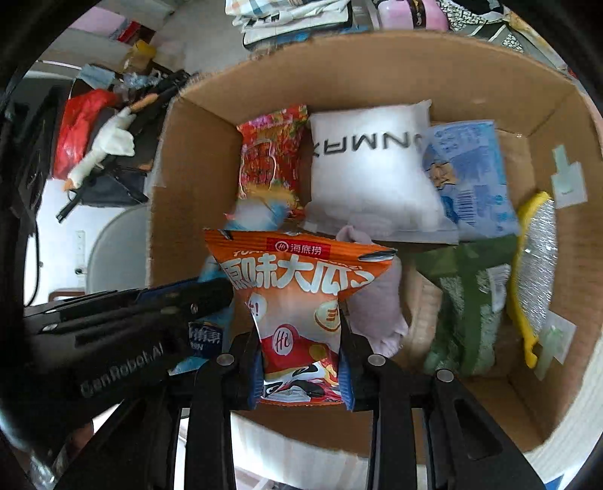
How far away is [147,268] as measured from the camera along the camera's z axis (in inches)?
6.29

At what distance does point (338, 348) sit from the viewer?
86 millimetres

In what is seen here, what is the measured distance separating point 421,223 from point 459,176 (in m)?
0.046

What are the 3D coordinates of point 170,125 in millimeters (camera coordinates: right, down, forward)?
(-109, -110, 153)

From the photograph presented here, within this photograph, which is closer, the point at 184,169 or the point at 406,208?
the point at 406,208

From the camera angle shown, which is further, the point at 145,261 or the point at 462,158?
the point at 145,261

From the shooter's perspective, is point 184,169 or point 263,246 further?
point 184,169

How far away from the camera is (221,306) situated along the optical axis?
12.3 centimetres

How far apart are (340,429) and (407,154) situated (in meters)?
0.174

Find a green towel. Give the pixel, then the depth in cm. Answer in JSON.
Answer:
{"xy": [467, 302], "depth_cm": 11.1}

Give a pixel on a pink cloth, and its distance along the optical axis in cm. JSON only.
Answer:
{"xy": [377, 302], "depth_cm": 15.3}

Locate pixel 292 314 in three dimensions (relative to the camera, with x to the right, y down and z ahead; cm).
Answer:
(-0.3, 2.3, 8.8)

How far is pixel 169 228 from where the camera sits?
17.3 centimetres

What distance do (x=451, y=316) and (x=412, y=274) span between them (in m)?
0.049

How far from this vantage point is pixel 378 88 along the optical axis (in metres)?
0.133

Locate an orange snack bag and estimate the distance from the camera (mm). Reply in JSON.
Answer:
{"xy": [298, 302], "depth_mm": 89}

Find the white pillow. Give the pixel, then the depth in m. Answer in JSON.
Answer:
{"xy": [371, 166], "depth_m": 0.134}

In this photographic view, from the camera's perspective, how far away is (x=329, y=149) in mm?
148

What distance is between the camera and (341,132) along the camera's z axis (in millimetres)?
144

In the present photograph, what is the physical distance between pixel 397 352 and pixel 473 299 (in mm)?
92

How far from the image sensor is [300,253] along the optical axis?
0.092 m
